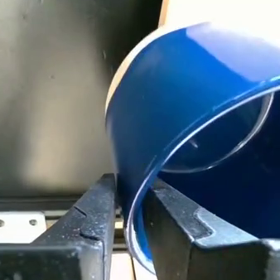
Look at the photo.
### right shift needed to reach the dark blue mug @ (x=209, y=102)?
Yep.

